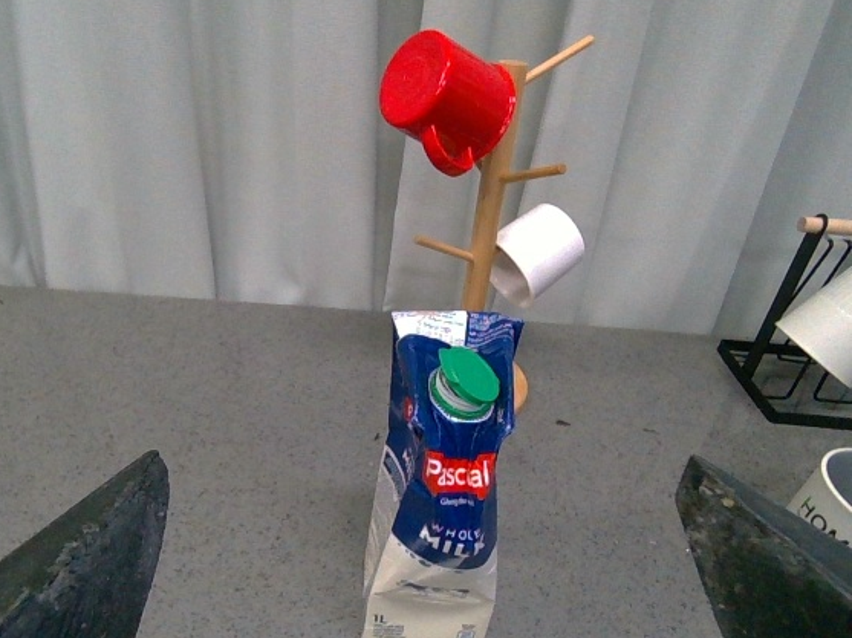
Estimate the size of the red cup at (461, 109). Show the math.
Real size ≈ 9.2 cm
Endpoints: (398, 50), (496, 142)
Size in pixels = √((496 − 398)² + (142 − 50)²) = 134 px
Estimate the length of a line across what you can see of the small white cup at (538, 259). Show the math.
Real size ≈ 6.2 cm
Endpoints: (508, 225), (556, 279)
Size in pixels = √((556 − 508)² + (279 − 225)²) = 72 px
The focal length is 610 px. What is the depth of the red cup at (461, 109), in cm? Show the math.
Depth = focal length × real size / size in pixels = 610 × 9.2 / 134 = 41.9 cm
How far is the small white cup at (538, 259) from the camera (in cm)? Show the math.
Depth = focal length × real size / size in pixels = 610 × 6.2 / 72 = 52.5 cm
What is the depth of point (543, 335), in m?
0.693
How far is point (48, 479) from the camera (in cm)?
46.7
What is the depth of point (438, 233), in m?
0.644
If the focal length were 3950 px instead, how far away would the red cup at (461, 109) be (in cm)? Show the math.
Depth = focal length × real size / size in pixels = 3950 × 9.2 / 134 = 271.2 cm
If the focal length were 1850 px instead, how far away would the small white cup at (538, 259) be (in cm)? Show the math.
Depth = focal length × real size / size in pixels = 1850 × 6.2 / 72 = 159.3 cm
